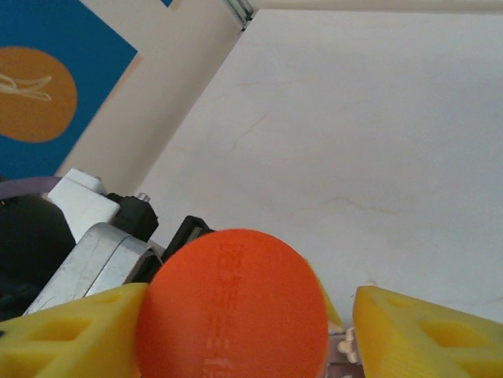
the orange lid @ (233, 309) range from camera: 0.079 metres
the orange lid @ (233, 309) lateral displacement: left by 0.006 metres
